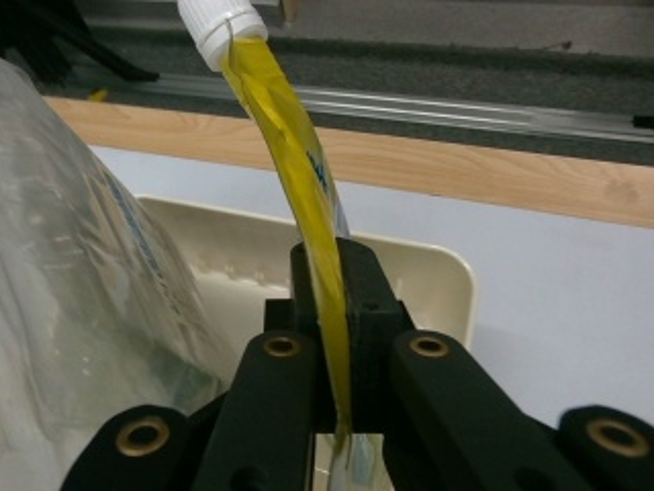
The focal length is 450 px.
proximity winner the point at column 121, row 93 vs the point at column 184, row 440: the point at column 184, row 440
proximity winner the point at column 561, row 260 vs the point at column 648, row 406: the point at column 648, row 406
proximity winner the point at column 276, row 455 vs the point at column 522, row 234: the point at column 276, row 455
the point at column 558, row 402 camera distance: 29.7 cm
